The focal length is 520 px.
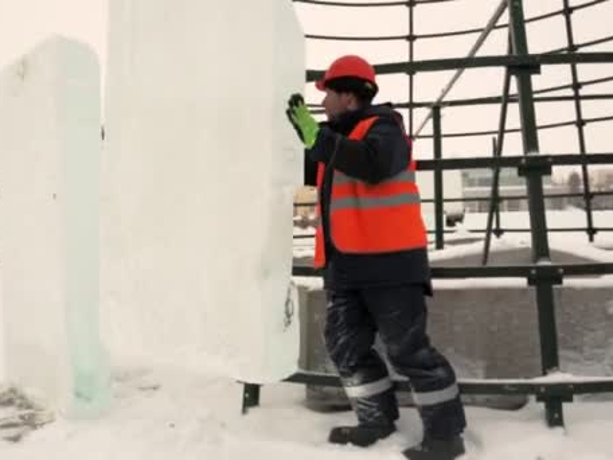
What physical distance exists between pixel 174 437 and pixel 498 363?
153cm

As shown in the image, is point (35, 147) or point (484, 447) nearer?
point (484, 447)

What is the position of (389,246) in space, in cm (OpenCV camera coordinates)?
(32, 6, 203)

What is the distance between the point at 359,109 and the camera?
2155 mm

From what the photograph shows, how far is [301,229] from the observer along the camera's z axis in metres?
13.0

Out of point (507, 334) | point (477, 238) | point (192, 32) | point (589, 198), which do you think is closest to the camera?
point (192, 32)

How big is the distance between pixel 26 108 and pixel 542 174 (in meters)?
2.68

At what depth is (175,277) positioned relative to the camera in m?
1.91

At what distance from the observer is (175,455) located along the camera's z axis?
2081mm

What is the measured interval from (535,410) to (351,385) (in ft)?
2.84

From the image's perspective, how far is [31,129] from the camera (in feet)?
9.26

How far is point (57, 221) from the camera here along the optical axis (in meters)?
2.59

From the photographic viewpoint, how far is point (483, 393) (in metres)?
2.19

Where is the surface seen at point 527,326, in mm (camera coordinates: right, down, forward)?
(1045, 455, 2506)

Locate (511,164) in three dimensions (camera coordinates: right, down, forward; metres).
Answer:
(0.86, -0.27, 2.22)

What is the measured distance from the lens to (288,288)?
76.3 inches

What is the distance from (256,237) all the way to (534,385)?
130 centimetres

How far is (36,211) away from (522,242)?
327 cm

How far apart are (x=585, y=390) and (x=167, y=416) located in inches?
73.1

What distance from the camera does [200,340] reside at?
6.17 feet

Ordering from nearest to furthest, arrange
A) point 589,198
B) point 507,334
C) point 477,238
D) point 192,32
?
point 192,32
point 507,334
point 589,198
point 477,238

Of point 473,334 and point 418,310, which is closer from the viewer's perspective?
point 418,310
